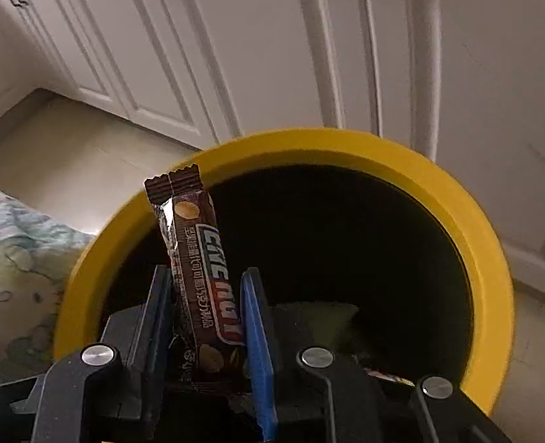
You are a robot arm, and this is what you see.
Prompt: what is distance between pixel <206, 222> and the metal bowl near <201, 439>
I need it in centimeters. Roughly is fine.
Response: No metal bowl in view, so I can't say.

Prompt: is the yellow bin near <480, 249> closer than 40 cm to the camera
True or false?
Response: true

Prompt: distance between pixel <380, 132> and pixel <367, 237> (centimeters)? Roughly is fine.
Response: Somewhere around 30 cm.

